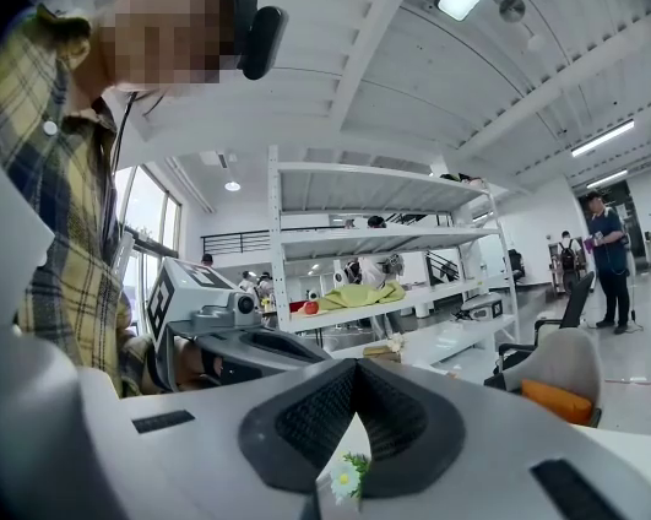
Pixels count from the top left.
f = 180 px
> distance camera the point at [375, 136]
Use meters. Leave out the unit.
1.917
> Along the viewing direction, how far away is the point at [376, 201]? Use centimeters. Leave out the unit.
162.0
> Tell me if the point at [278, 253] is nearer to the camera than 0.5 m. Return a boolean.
false
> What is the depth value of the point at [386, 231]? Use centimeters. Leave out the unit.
106.8
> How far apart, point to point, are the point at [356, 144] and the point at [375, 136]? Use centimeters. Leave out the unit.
25.3
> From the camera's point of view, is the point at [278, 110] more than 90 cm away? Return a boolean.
true
